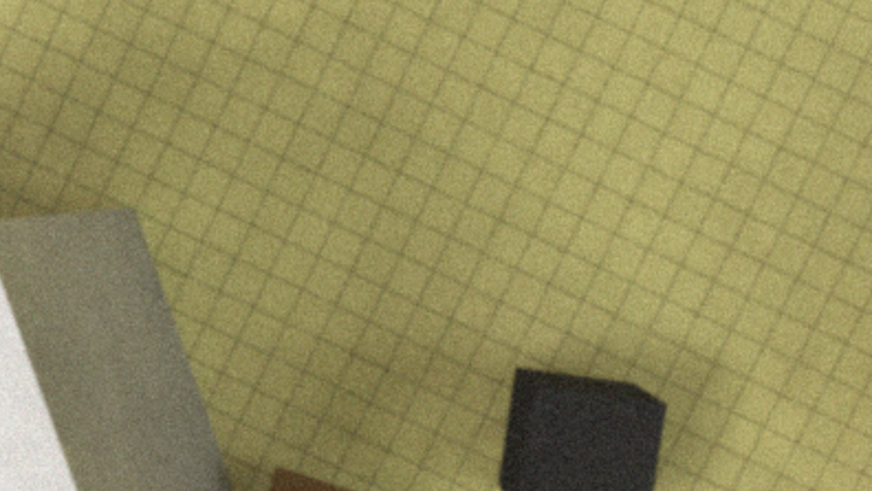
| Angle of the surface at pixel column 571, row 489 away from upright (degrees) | 90 |
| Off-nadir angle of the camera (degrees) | 5 |
